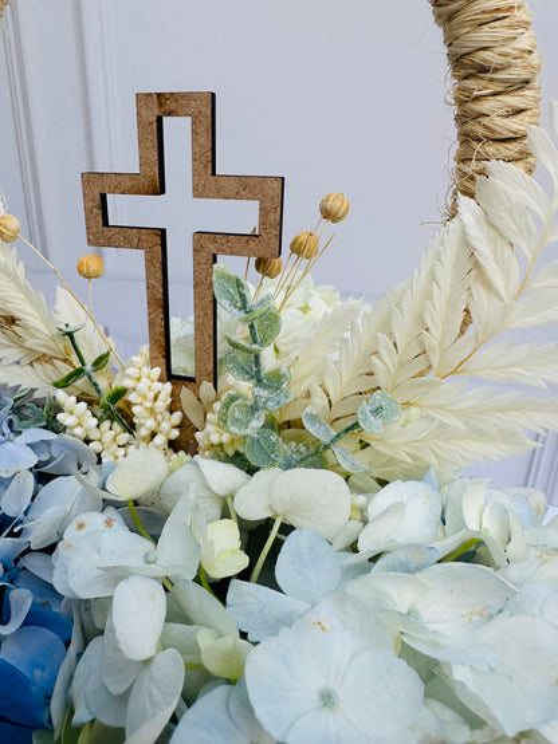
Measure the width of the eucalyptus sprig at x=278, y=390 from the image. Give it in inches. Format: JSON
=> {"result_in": 2.0}
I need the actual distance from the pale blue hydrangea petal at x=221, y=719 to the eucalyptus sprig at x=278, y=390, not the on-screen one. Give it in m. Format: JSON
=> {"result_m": 0.095}
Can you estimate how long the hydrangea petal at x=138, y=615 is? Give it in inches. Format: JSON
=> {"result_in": 0.8}
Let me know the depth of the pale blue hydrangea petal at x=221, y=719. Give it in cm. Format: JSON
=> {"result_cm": 16.6}
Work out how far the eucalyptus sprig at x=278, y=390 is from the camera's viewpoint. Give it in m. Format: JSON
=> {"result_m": 0.224}
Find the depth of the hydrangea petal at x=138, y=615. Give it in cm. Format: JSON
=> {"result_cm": 17.4}
